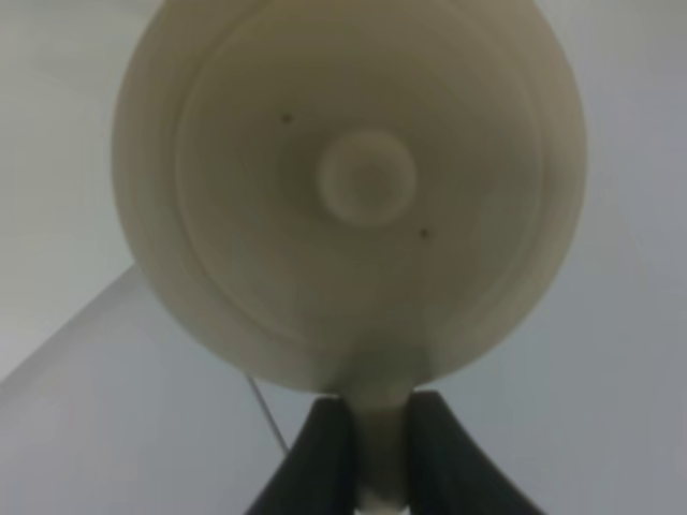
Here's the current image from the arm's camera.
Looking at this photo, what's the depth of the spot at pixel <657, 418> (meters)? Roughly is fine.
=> 0.31 meters
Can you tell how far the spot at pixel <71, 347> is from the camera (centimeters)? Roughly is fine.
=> 38 centimeters
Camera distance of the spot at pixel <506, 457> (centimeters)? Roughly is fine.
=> 36 centimeters
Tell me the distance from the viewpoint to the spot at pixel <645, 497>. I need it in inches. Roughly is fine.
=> 13 inches
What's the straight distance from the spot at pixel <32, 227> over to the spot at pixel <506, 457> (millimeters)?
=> 270 millimeters
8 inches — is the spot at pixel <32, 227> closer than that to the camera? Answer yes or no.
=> no
